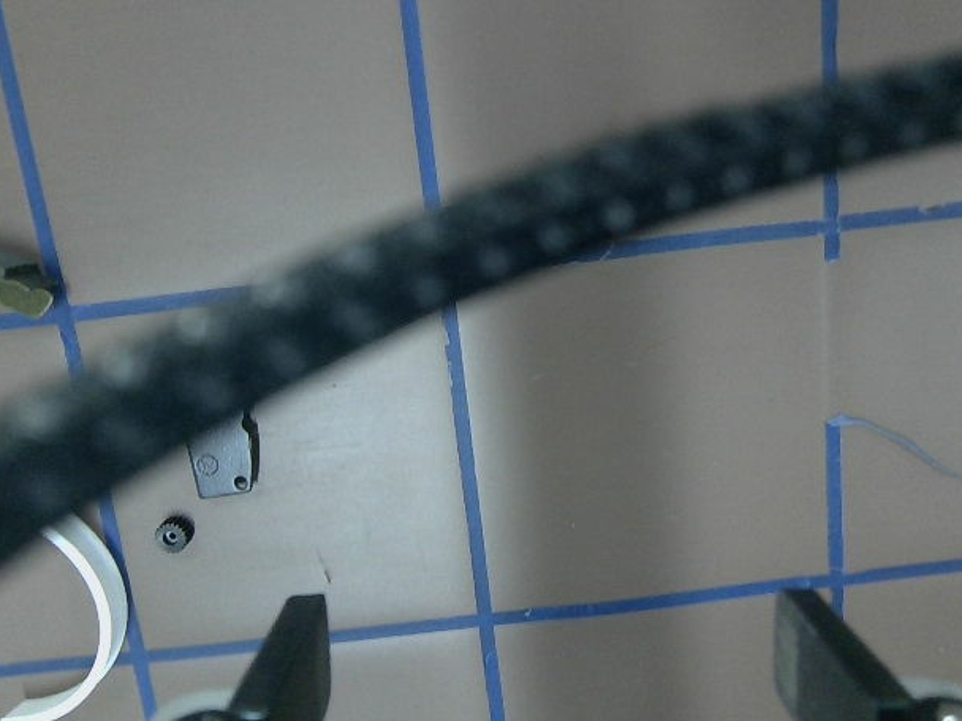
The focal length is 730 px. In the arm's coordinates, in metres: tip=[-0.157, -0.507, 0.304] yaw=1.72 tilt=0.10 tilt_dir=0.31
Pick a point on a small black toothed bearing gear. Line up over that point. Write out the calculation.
Small black toothed bearing gear: at (174, 532)
Where the gripper would land: (504, 329)
Error right in the image ≈ -0.220 m
Error up in the image ≈ -0.129 m
Image right, in the arm's axes = (cos(yaw), sin(yaw)) = (cos(1.72), sin(1.72)) = (-0.149, 0.989)
Image up, in the arm's axes = (-sin(yaw), cos(yaw)) = (-0.989, -0.149)
Move = error right × image right + error up × image up = -0.220 × (-0.149, 0.989) + (-0.129) × (-0.989, -0.149) = (0.160, -0.198) m
Target = tip + move = (-0.157, -0.507) + (0.160, -0.198) = (0.003, -0.705) m
Length of the move = √(0.160² + (-0.198)²) = 0.255 m
Lined up before the move (within 0.02 m)? 0.255 ≥ 0.02, so no
